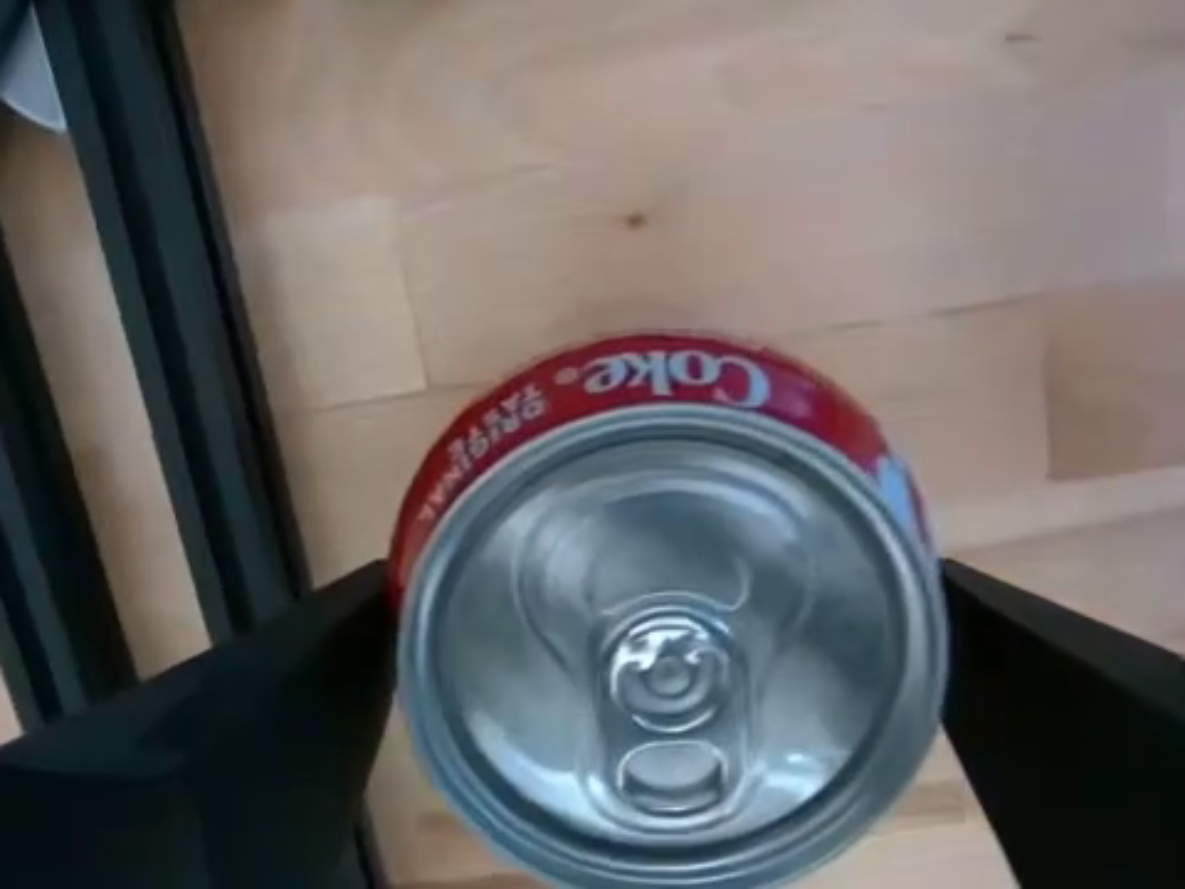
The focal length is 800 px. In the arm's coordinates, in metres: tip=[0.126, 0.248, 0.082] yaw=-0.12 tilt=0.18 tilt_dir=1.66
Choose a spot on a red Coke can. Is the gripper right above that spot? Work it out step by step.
Red Coke can: pixel (662, 628)
Spot straight below the gripper: (651, 592)
Gap right in the picture ≈ 0.000 m
Gap up in the picture ≈ 0.007 m, ignoring height (the point only appears below the landing spot because of the viewpoint)
Picture right, in the arm's axes = (cos(yaw), sin(yaw)) = (cos(-0.12), sin(-0.12)) = (0.993, -0.120)
Picture up, in the arm's axes = (-sin(yaw), cos(yaw)) = (0.120, 0.993)
Move = gap right × picture right + gap up × picture up = 0.000 × (0.993, -0.120) + 0.007 × (0.120, 0.993) = (0.001, 0.007) m
Target = tip + move = (0.126, 0.248) + (0.001, 0.007) = (0.127, 0.255) m
Length of the move = √(0.001² + 0.007²) = 0.007 m
Lined up (within 0.02 m)? 0.007 < 0.02, so yes
